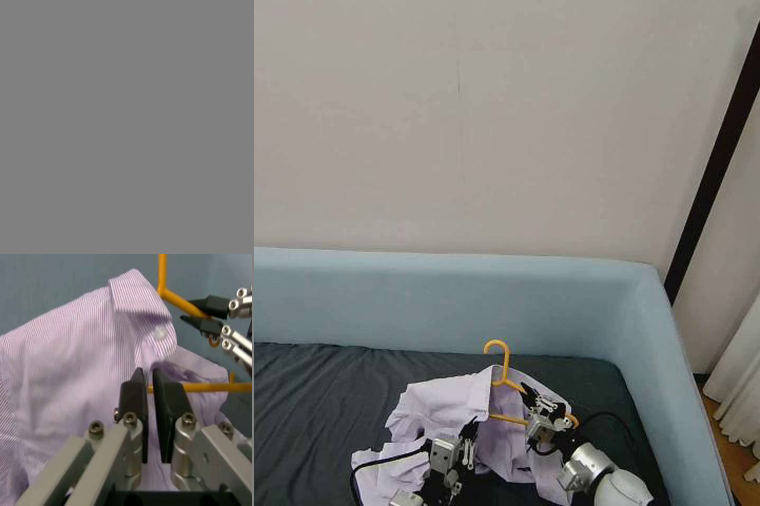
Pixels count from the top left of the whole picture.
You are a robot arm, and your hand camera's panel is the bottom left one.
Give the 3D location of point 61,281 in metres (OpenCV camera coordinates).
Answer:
(-0.195, -0.225, 0.527)

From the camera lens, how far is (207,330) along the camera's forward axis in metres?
0.223

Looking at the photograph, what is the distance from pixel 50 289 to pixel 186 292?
0.474 metres

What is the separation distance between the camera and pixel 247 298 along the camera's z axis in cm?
19.7

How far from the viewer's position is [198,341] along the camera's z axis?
727mm

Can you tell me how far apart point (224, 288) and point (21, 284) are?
67.0 centimetres

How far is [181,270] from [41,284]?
46.5 cm

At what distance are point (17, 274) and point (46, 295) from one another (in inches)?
3.14

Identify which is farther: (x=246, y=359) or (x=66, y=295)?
(x=66, y=295)

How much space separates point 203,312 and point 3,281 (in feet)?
1.764

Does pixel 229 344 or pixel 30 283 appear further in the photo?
pixel 30 283

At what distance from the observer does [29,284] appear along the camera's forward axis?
1.672 ft

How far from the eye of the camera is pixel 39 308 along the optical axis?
540 millimetres

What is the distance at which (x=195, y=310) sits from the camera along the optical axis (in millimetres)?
233

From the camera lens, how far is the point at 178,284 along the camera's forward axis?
2.030 feet

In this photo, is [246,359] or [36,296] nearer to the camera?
[246,359]

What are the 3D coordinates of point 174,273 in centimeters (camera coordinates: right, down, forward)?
(17.4, -28.4, 59.8)

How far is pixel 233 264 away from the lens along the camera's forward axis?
1.836 ft

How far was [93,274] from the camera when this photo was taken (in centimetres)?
54.0

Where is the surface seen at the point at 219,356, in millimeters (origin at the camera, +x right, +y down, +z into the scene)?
(380, -71, 670)

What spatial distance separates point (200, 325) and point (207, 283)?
518 millimetres
